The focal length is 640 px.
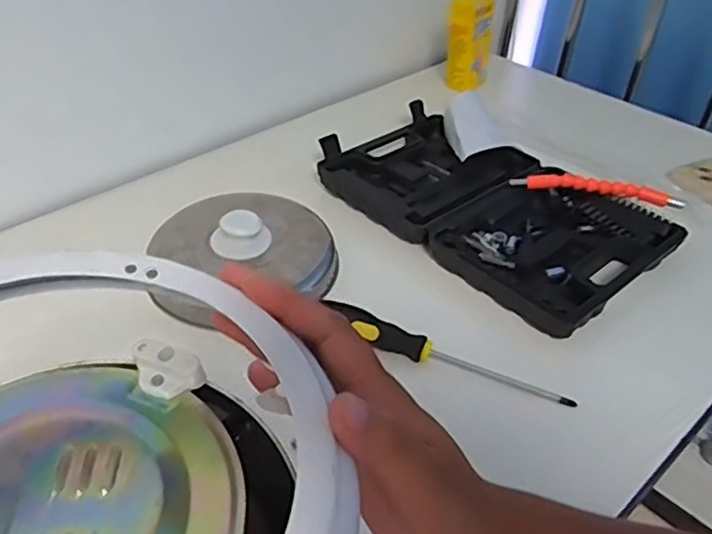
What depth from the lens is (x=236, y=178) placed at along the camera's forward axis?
34.03 inches

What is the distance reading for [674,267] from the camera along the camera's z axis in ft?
2.549

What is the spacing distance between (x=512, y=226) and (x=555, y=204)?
0.061m

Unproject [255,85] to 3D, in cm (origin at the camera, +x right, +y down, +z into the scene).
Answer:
(-20.9, -37.6, 131.1)

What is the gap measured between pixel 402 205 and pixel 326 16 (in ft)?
2.273

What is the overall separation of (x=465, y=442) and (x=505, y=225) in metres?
0.248

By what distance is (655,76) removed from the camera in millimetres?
1076

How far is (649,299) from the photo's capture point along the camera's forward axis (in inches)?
32.20

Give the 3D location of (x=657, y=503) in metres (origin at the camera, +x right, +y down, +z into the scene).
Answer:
(0.608, 0.479, 1.331)

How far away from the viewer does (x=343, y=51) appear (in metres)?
1.277

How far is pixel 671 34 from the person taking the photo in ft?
3.339

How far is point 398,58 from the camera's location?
1272 millimetres

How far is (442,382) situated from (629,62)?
786mm

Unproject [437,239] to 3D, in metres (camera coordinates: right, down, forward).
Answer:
(0.080, -0.027, 0.638)

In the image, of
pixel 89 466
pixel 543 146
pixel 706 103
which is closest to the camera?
pixel 89 466

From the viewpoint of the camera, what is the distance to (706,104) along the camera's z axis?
42.29 inches

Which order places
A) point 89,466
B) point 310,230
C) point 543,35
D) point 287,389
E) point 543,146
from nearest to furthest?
point 287,389 → point 89,466 → point 310,230 → point 543,146 → point 543,35

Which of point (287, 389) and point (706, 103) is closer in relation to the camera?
point (287, 389)

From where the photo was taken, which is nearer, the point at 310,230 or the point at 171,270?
the point at 171,270

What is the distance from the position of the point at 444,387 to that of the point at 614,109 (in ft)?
2.083

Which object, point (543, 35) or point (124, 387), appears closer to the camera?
point (124, 387)

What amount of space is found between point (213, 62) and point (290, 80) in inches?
6.29

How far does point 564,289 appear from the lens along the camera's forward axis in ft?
1.970
